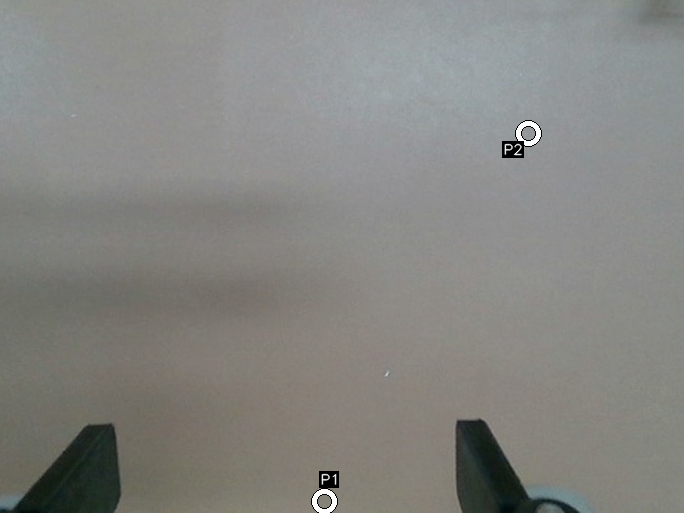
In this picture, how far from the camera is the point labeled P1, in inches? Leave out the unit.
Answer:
27.7
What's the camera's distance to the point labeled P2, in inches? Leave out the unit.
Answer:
23.9
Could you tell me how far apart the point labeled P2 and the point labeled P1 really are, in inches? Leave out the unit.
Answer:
19.1
